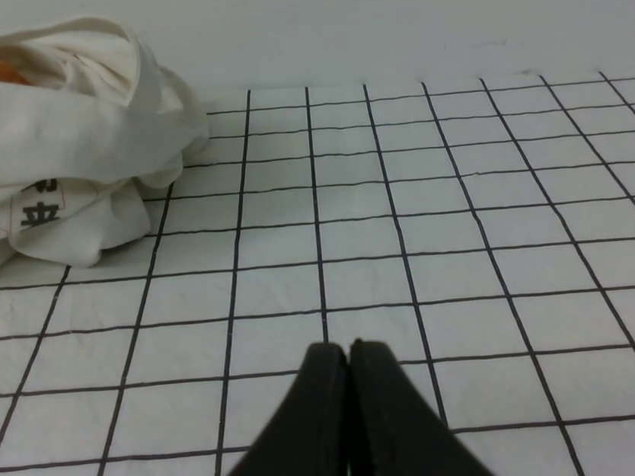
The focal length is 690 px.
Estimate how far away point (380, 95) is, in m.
0.558
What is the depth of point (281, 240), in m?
0.407
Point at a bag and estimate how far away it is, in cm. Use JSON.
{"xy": [7, 149], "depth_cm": 32.2}
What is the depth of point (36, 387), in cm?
31.8
